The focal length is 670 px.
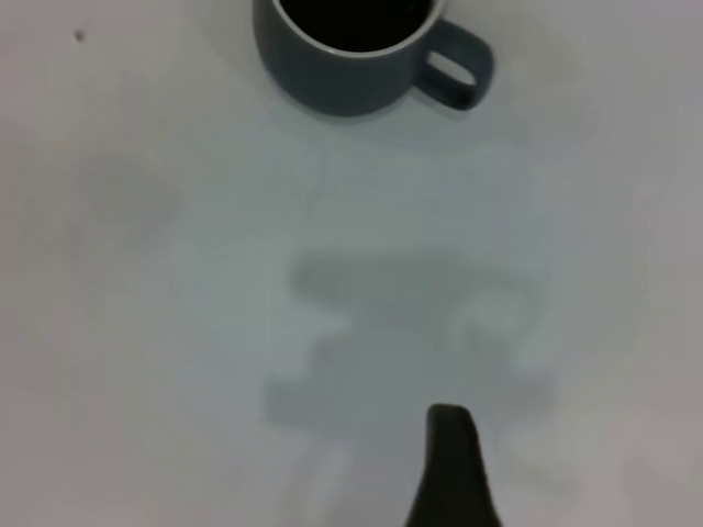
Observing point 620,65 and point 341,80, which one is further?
point 620,65

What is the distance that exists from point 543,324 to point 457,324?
0.050 m

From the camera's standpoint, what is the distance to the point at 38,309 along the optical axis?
0.355m

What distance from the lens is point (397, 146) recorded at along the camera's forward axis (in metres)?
0.382

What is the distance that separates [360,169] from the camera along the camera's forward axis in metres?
0.379

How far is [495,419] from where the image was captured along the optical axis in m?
0.379

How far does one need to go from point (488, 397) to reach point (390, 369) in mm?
58

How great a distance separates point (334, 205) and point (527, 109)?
0.127 m

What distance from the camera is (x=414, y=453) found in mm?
373

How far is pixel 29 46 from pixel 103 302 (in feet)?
0.473

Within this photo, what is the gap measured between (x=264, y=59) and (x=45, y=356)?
0.198 m

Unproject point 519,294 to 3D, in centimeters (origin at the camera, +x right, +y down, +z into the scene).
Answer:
(10.0, 1.5, 38.4)

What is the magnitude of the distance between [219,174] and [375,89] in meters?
0.097

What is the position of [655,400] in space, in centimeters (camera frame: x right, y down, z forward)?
(17.9, 7.6, 39.0)

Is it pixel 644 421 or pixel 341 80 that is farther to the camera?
pixel 644 421

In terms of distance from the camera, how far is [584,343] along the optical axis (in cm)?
38.7

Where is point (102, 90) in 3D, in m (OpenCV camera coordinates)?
(-0.132, -0.097, 0.366)

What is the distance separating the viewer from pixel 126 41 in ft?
1.211

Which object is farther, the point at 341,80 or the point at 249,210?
the point at 249,210

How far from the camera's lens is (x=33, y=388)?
1.157 ft

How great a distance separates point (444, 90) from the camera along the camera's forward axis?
0.379 m
